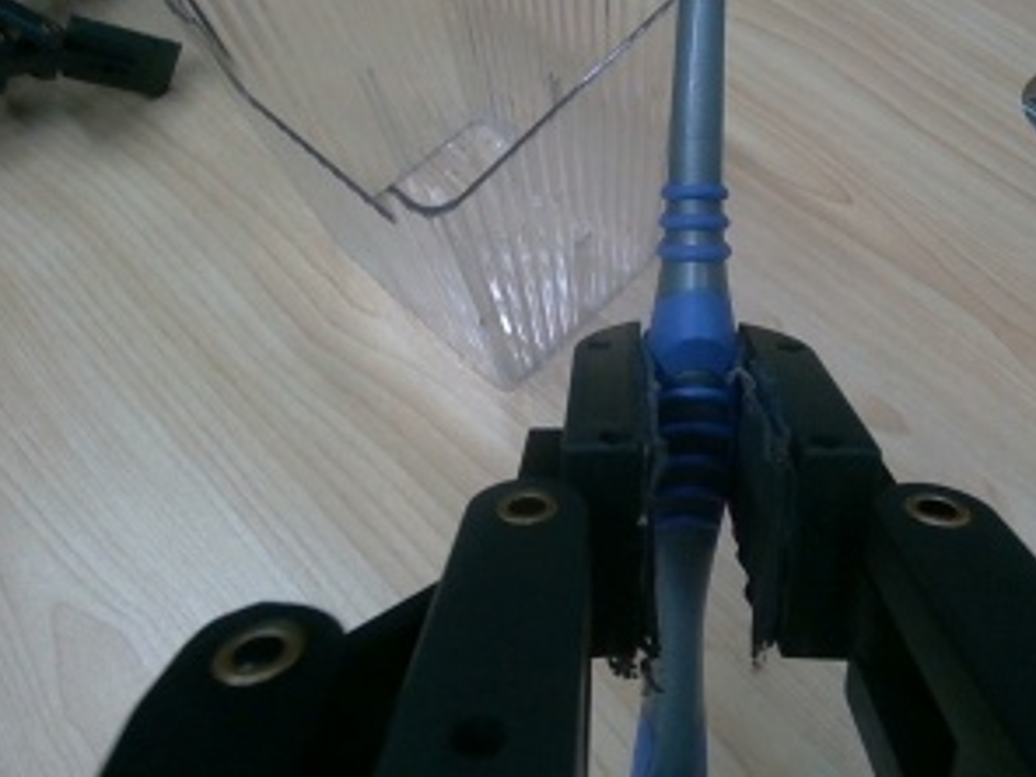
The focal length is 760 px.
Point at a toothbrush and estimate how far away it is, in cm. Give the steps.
Location: (691, 330)
Edge pixels: (648, 355), (736, 358)
Span in the image = sqrt((736 - 648)**2 + (358 - 355)**2) = 88 px
Real span ~ 1.2 cm
Depth = focal length * real span / span in the image = 760 * 1.2 / 88 = 10.4 cm
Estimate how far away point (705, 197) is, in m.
0.099
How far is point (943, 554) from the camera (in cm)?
6.5
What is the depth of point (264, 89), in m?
0.228
